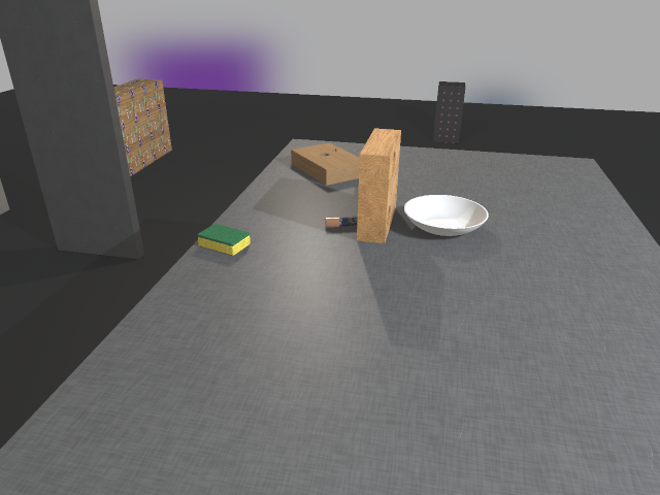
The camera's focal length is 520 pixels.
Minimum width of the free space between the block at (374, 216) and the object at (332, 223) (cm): 0.8 cm
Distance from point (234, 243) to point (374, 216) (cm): 27.9 cm
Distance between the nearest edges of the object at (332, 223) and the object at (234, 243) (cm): 16.8 cm
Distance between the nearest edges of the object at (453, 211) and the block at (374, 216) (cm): 2.5 cm
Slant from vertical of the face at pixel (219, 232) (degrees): 90 deg
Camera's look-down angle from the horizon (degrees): 28 deg
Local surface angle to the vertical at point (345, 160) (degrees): 89 deg
